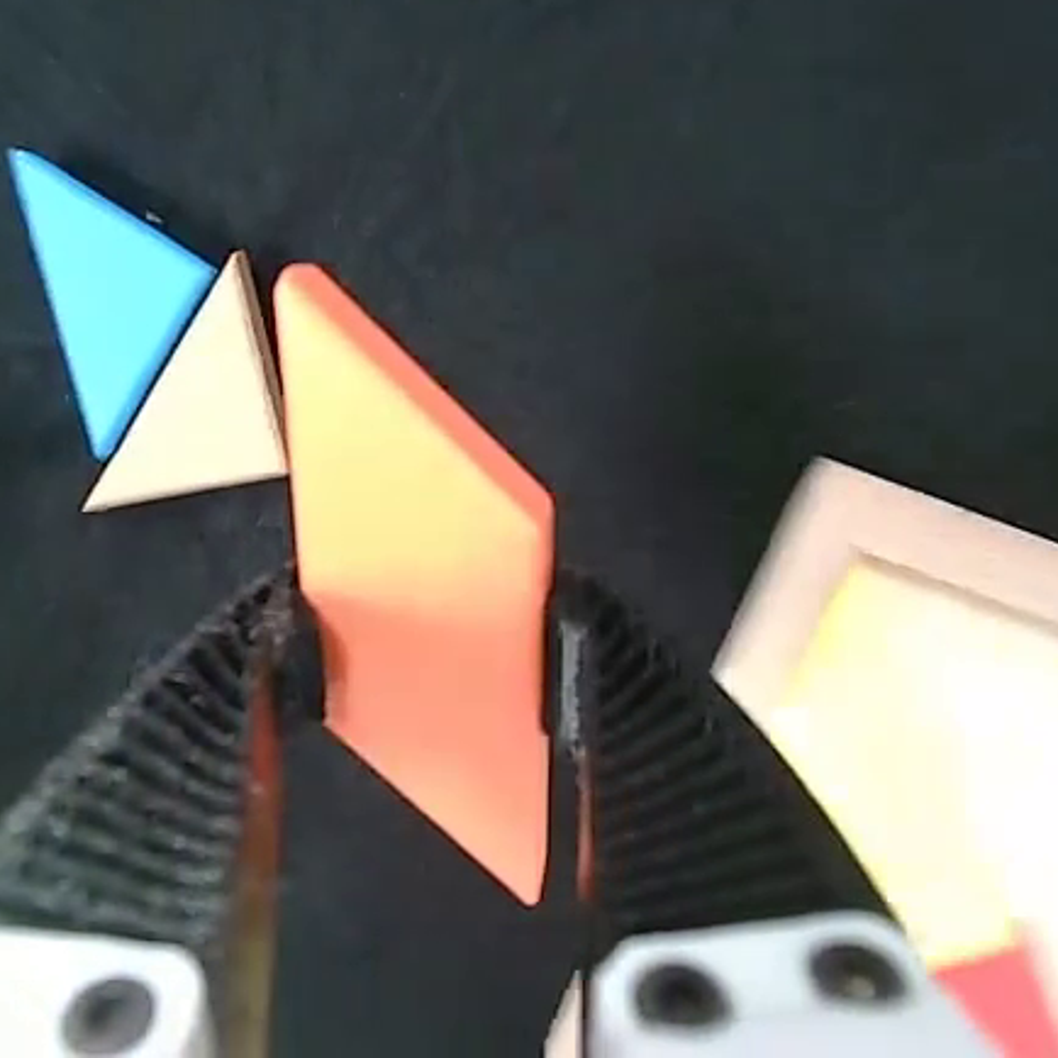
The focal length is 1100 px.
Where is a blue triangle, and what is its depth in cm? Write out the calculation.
Pixel: (125, 288)
Opposite edges: (51, 305), (204, 261)
Size in pixels = √((204 − 51)² + (305 − 261)²) = 159 px
Physical size ≈ 2.7 cm
Distance = focal length × physical size / size in pixels = 1100 × 2.7 / 159 = 18.7 cm
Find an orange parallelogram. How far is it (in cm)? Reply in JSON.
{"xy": [425, 527], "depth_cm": 12.6}
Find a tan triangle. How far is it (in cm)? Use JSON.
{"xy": [208, 425], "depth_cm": 18.3}
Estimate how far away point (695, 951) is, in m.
0.078
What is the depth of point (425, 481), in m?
0.124
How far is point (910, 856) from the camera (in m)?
0.192
